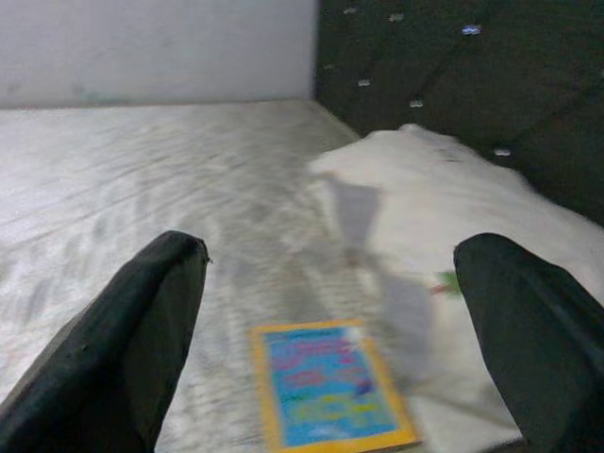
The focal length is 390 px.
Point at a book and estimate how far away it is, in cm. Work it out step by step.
Pixel: (330, 397)
Endpoints: (262, 396), (388, 378)
Apparent span = √((388 - 262)² + (396 - 378)²) = 127 px
True span ≈ 15.7 cm
Distance from the camera = focal length · true span / apparent span = 390 · 15.7 / 127 = 48.2 cm
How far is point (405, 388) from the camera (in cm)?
45.9
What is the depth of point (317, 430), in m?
0.414
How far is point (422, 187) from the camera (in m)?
0.580
